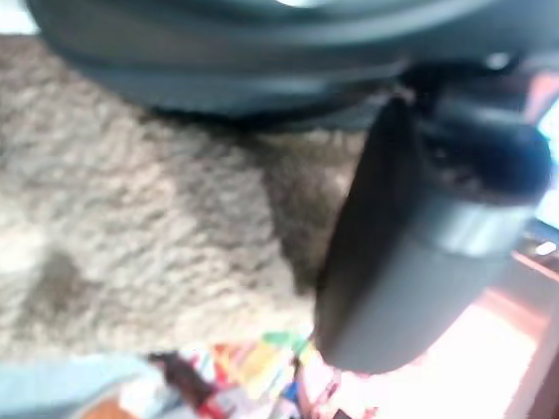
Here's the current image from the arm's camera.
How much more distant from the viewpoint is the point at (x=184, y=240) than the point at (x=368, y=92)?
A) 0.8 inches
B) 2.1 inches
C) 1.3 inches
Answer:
A
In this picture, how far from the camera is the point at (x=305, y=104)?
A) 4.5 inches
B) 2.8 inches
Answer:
B
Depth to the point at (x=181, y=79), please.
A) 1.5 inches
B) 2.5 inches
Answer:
B
